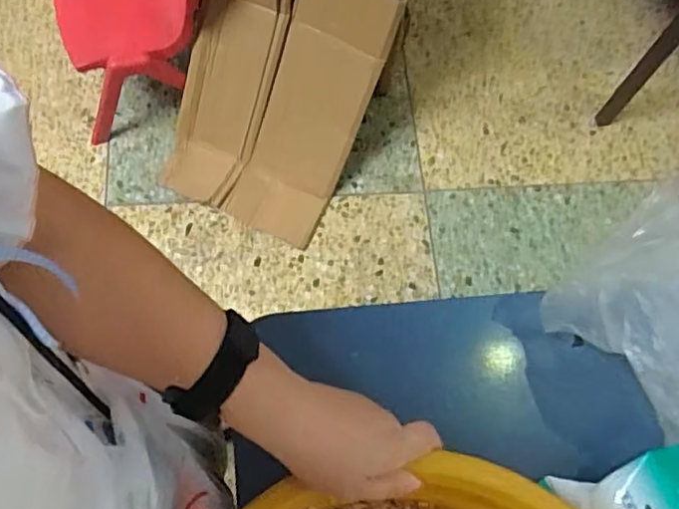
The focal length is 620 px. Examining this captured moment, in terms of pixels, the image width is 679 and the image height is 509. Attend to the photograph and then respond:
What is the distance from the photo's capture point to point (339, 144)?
132.3cm

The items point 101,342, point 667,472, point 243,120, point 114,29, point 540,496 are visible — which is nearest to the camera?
point 101,342

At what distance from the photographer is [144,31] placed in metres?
1.213

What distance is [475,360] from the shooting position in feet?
2.025

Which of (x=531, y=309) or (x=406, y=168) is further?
(x=406, y=168)

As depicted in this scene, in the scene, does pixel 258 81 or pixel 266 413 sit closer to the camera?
pixel 266 413

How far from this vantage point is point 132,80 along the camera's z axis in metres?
1.413

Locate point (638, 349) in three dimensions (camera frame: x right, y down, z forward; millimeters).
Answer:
(225, 70, 498)

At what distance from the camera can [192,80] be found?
129.5 cm

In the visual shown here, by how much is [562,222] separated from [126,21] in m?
1.043

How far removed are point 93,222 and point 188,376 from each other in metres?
0.107

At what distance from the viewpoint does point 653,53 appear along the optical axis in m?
1.358

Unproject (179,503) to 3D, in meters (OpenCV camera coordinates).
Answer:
(-0.115, 0.178, 0.453)

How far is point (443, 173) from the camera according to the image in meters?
1.462

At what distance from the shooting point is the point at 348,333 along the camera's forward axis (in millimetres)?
610

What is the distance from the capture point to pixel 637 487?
527mm

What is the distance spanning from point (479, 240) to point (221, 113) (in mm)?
639

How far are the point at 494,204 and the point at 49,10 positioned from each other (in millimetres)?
1190

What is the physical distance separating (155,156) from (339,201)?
439 millimetres

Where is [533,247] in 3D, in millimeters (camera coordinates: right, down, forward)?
(423, -18, 1406)

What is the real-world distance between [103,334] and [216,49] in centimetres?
102.9

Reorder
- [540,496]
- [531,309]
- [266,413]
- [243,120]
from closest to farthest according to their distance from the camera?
[266,413]
[540,496]
[531,309]
[243,120]

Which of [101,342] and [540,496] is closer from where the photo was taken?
[101,342]
